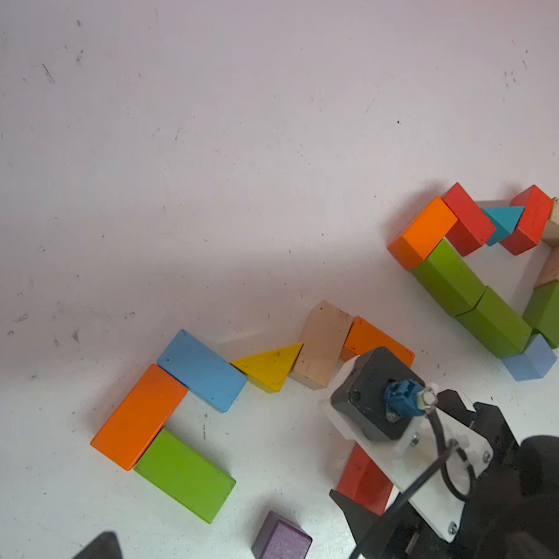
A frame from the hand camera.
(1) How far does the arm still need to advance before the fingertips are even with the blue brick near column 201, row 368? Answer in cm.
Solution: 17.0
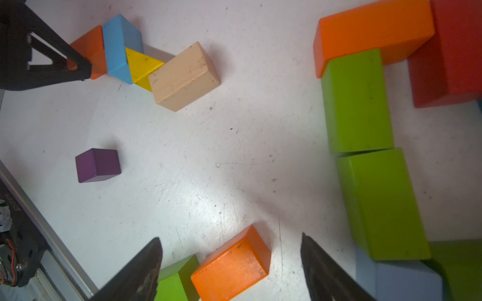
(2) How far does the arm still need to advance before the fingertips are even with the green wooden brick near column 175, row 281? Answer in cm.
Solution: 2.0
